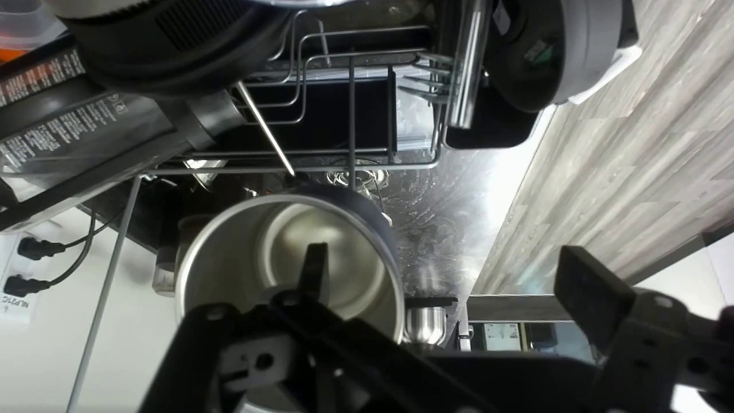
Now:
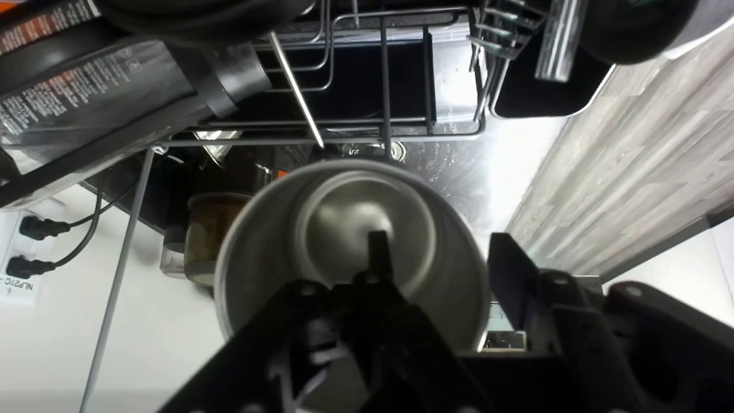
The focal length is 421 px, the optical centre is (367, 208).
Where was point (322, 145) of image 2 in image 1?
[293, 174]
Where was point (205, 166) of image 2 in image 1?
[195, 189]
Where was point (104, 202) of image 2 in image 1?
[98, 224]
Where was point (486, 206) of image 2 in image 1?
[470, 226]
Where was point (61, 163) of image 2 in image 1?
[57, 190]
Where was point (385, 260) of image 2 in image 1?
[319, 277]
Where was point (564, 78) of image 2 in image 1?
[466, 125]
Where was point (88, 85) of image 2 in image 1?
[79, 124]
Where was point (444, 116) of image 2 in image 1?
[420, 142]
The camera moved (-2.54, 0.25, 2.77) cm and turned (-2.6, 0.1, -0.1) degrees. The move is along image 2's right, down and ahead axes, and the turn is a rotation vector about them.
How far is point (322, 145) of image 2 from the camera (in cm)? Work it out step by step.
Same point in image 1: (293, 174)
Lens distortion: small
Corrected for the turn = (293, 174) rotated by (2.6, -0.1, 0.1) degrees = (292, 155)
Shift in x = 292 - 322 = -30 px
Pixels from centre = 292 - 367 = -75 px
Depth = (focal length · move right - pixels from centre · move ahead) / shift = (421 · (-2.54) - (-75) · 2.77) / (-30) = (-1069.34 - (-207.75)) / (-30) = -861.59 / (-30) = 28.7 cm
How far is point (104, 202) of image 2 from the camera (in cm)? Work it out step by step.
Same point in image 1: (98, 224)
Lens distortion: small
Corrected for the turn = (98, 224) rotated by (2.6, -0.1, 0.1) degrees = (97, 204)
Shift in x = 97 - 104 = -7 px, too small to triangulate
Depth ≈ 54.6 cm
